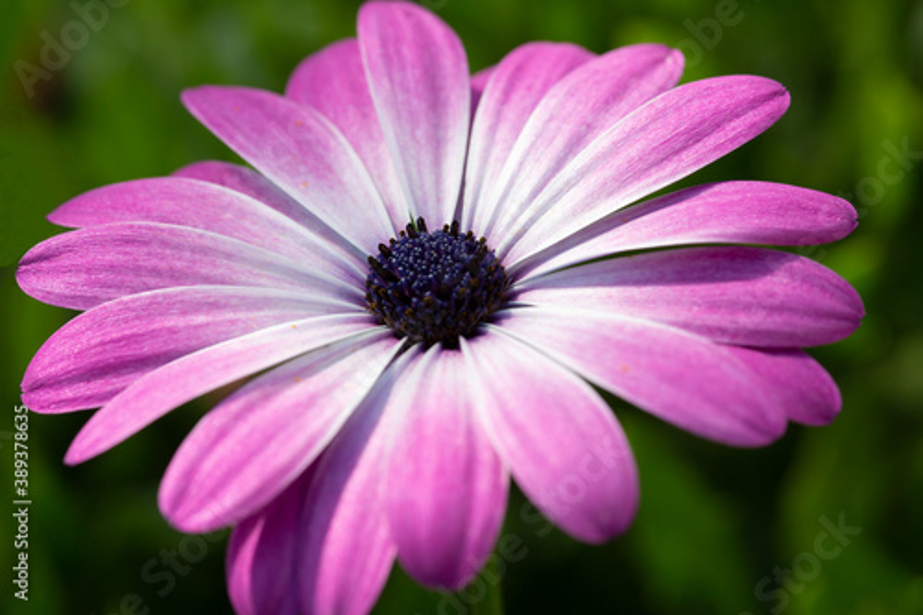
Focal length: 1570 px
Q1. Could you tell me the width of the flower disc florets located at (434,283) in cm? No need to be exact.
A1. 1 cm.

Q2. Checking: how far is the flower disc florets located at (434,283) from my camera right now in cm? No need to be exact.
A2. 13 cm.

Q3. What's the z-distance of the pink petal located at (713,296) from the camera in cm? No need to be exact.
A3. 11 cm.

